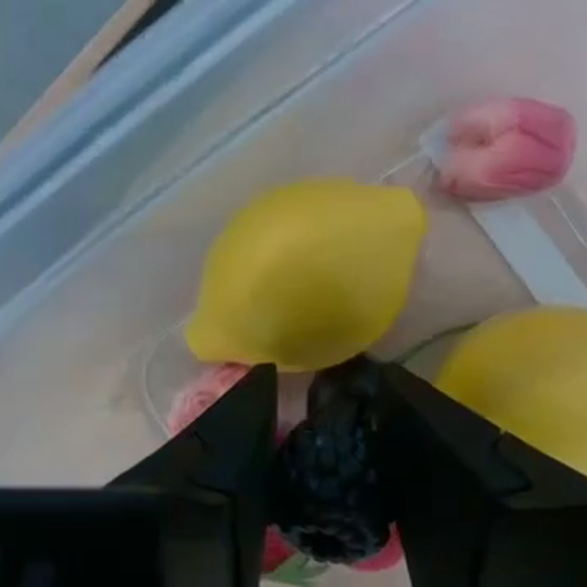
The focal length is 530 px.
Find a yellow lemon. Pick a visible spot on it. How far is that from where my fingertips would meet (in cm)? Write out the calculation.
Where the fingertips would meet: pixel (329, 391), depth ≈ 11.0 cm
Yellow lemon: pixel (310, 263), depth ≈ 10.7 cm
Ahead = object depth - fingertip depth = 10.7 - 11.0 = -0.3 cm
Right of the fingertips ≈ -0.4 cm
Down from the fingertips ≈ -2.6 cm
Total distance = sqrt(ahead^2 + right^2 + down^2) = sqrt((-0.3)^2 + (-0.4)^2 + (-2.6)^2) = 2.6 cm
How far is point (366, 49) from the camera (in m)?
0.135
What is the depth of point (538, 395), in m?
0.101
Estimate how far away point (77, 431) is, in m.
0.159
